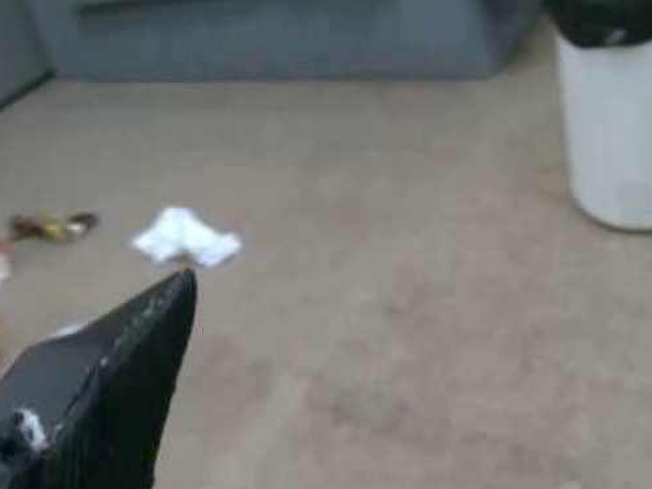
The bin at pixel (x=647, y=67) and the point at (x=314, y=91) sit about 3 feet from each other.
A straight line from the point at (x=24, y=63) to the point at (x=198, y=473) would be 5 feet long.
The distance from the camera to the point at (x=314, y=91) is 5 feet.
